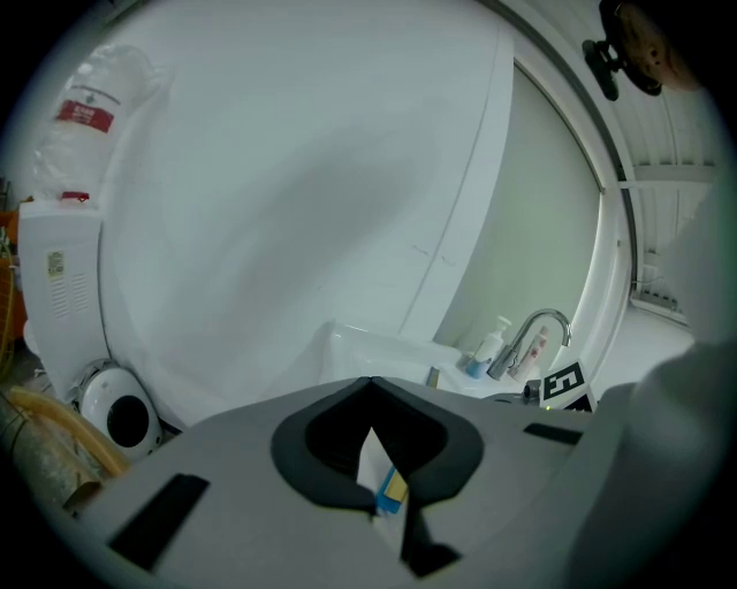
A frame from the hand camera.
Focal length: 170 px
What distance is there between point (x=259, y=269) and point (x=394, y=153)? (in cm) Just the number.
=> 34.7
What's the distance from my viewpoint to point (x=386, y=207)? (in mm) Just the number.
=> 312
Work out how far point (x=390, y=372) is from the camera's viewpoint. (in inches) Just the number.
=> 13.1
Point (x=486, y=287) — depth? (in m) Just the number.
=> 0.562
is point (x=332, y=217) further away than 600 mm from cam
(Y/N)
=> N
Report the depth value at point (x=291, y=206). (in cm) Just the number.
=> 28.1
